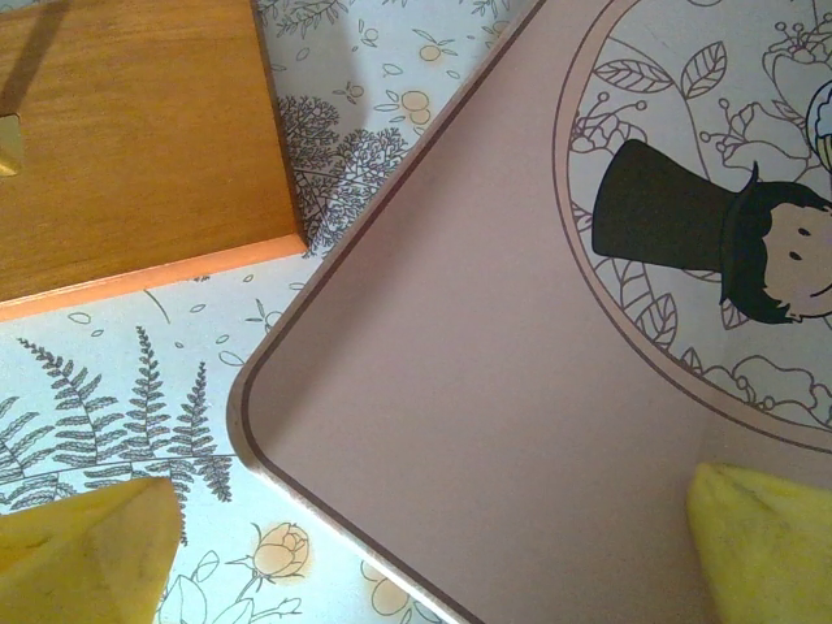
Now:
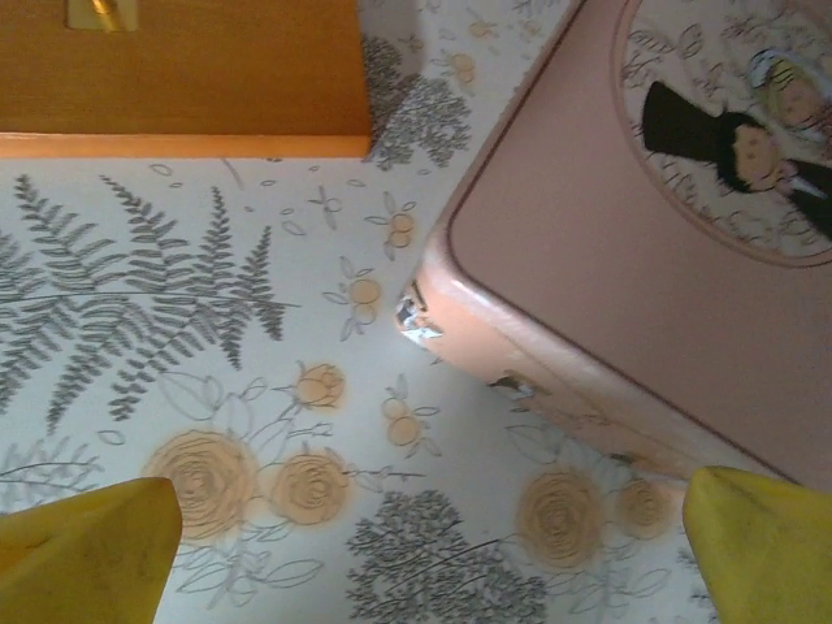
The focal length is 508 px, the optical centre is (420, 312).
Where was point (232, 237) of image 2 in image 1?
[163, 383]
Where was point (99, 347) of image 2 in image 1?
hidden
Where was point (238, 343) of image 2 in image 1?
[182, 512]
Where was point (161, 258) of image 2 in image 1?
[89, 423]
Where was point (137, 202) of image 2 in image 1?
[57, 362]
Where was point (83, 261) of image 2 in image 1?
[8, 443]
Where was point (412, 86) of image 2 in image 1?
[356, 146]
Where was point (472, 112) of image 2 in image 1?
hidden
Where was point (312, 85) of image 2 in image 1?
[222, 185]
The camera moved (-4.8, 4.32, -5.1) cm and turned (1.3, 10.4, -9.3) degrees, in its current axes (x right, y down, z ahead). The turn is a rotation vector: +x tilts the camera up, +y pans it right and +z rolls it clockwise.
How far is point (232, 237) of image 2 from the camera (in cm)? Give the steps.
In image 1: (163, 383)
Lens distortion: small
Without the rotation = (163, 383) rotated by (-1.3, -10.4, 9.3) degrees = (23, 348)
Shift in x = 23 - 232 = -209 px
Pixels from centre = 23 - 420 = -397 px
Depth = (focal length * move right - pixels from centre * move ahead) / shift = (508 * (-4.8) - (-397) * (-5.1)) / (-209) = (-2438.4 - 2024.7) / (-209) = -4463.1 / (-209) = 21.4 cm
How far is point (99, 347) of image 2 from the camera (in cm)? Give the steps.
In image 1: hidden, so can't triangulate
Depth by eye ≈ 19.2 cm
